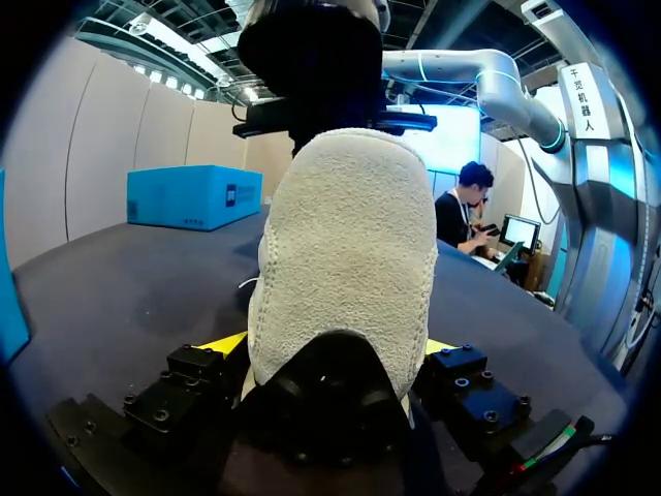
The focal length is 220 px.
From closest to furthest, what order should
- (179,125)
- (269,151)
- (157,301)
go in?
(157,301) < (179,125) < (269,151)

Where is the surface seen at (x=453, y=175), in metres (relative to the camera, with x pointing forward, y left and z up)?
(1.514, -1.040, 0.647)

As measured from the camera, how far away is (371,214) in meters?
0.08

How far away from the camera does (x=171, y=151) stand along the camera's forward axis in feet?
5.68

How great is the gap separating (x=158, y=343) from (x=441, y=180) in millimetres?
2155

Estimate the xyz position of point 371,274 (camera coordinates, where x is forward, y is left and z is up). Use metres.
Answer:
(0.074, -0.015, -0.007)

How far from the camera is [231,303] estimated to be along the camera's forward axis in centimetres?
18.4

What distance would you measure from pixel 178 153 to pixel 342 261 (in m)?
2.70

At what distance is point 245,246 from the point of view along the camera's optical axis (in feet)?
1.15

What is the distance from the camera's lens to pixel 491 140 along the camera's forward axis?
67.75 inches

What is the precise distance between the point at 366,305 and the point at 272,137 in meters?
2.80

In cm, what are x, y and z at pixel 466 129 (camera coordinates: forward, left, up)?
(132.0, -113.5, 101.6)

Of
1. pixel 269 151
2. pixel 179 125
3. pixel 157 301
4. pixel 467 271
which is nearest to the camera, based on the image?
pixel 157 301

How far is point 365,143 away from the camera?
0.07 m

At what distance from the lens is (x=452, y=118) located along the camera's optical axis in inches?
54.10

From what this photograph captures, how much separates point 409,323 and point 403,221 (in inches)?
1.48

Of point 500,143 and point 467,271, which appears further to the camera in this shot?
point 500,143

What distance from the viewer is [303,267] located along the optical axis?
3.00 inches

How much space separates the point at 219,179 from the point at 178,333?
38.2 cm

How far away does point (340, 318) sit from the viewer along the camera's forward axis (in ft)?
0.24

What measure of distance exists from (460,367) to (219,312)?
17.7 centimetres

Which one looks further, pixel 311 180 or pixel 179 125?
pixel 179 125

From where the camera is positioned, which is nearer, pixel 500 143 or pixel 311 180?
pixel 311 180
